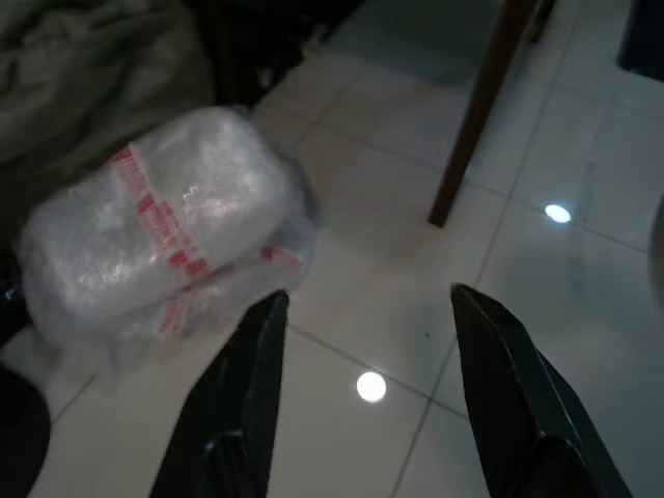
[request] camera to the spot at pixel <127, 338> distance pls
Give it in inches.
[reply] Along the camera's viewing axis, the spot at pixel <127, 338> is 28.0 inches out.
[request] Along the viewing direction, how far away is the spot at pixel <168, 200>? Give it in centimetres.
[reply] The spot at pixel <168, 200> sits 64.0 centimetres from the camera.
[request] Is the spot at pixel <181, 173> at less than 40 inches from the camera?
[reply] yep
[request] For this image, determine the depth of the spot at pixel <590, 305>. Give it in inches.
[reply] From the lens, the spot at pixel <590, 305> is about 34.1 inches away.
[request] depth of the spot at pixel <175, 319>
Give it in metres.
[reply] In this image, the depth of the spot at pixel <175, 319> is roughly 0.718 metres.
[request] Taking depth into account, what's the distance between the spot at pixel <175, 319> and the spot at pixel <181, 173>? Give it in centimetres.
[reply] The spot at pixel <175, 319> and the spot at pixel <181, 173> sit about 24.6 centimetres from each other.
